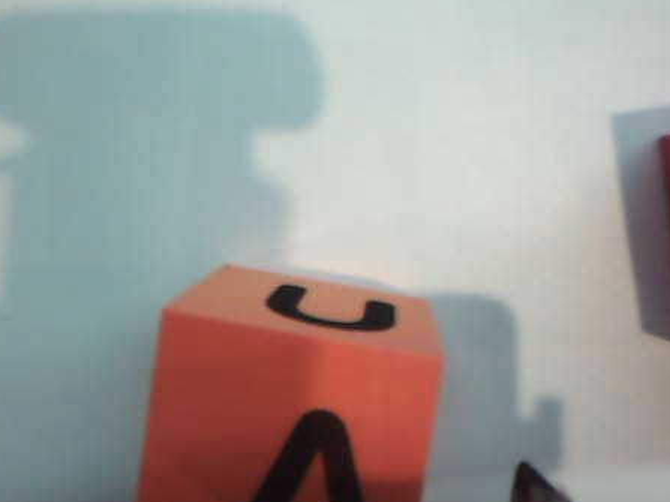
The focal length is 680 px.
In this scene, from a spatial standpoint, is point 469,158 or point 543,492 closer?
point 543,492

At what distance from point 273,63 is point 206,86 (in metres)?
0.018

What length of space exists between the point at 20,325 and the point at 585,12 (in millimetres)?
162

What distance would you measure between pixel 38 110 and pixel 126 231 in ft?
0.127

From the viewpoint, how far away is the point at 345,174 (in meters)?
0.168

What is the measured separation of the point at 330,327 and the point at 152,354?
0.225 feet

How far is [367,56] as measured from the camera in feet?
0.538

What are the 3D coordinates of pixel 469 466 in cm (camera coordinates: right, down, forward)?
(3.3, 5.4, 17.5)

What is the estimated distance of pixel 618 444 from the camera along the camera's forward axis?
0.171 metres

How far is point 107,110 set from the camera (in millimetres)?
171

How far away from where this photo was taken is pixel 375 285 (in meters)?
0.171

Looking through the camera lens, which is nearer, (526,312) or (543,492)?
(543,492)

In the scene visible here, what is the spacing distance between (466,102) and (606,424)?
85 millimetres

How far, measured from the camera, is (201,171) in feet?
0.560

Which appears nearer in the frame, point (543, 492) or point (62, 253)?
point (543, 492)

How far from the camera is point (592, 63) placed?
0.526 feet

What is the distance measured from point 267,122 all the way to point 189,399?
74 millimetres

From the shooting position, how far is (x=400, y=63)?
16.4 centimetres

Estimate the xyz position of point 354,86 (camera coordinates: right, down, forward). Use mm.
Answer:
(5, -40, 165)

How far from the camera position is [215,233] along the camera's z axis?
0.172m

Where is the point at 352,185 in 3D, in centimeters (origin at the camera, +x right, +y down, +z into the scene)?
(0.4, -1.6, 16.8)
